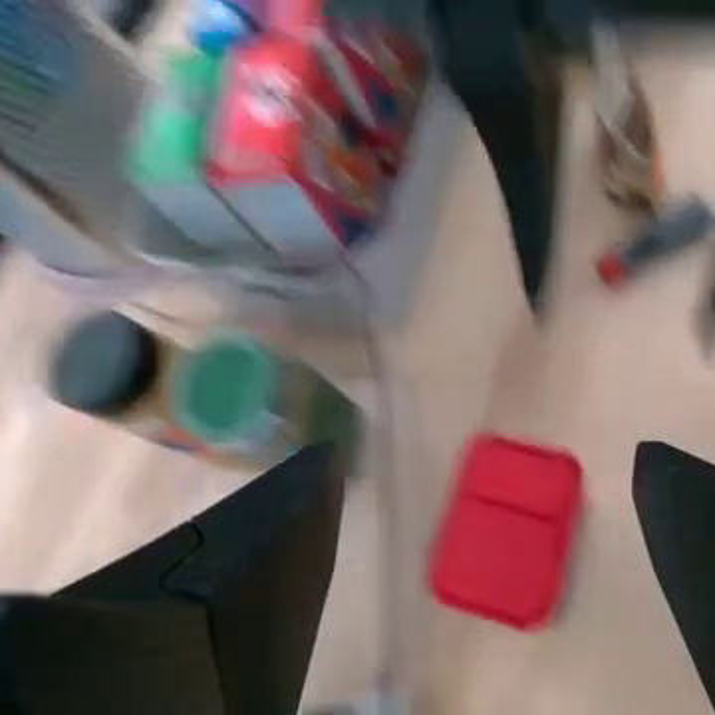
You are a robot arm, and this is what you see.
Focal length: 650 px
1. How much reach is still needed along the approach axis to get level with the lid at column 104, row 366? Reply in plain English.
I'd say 148 millimetres.
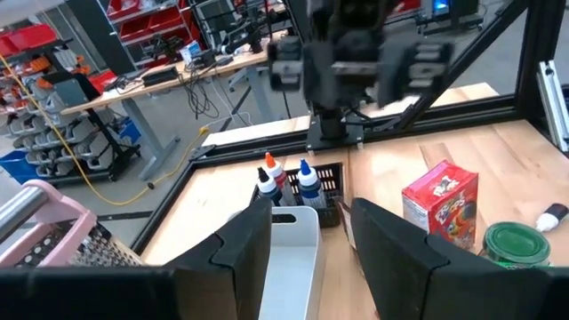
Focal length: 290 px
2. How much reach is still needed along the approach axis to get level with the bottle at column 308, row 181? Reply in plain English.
I'd say 295 millimetres.
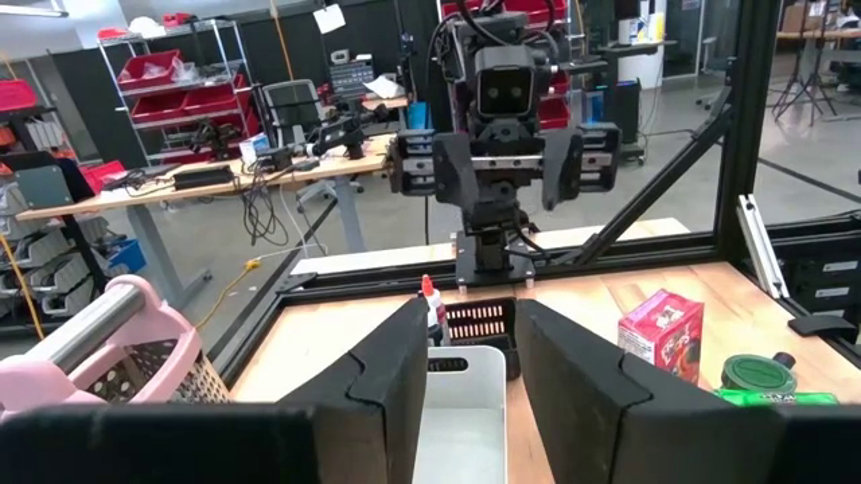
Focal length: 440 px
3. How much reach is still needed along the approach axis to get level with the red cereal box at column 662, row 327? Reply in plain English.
I'd say 236 millimetres.
